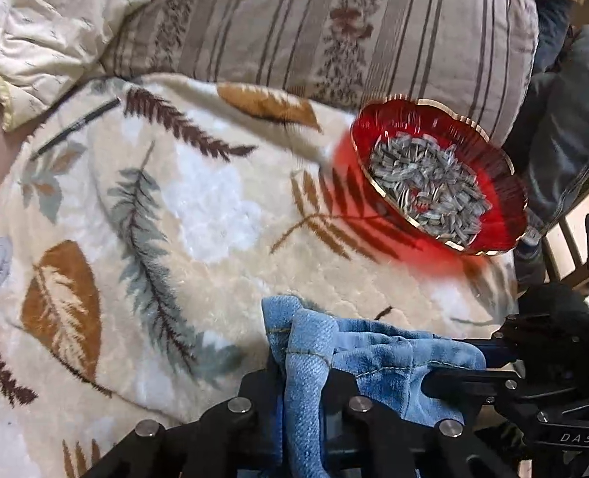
Seen from the camera, the point at (77, 411) lies at a depth of 16 centimetres.
Looking through the camera, the point at (192, 134) is about 31 centimetres away.
From the lens, the point at (348, 409) is about 7 centimetres away.
The distance separating the point at (454, 333) and the point at (470, 348) is roughly 8 centimetres.
Comparing the point at (147, 290) with the point at (470, 348), the nearer to the camera is the point at (470, 348).
From where the picture was taken, the point at (161, 116) is about 32 centimetres away.
The camera sees the point at (454, 333) at a depth of 21 centimetres.
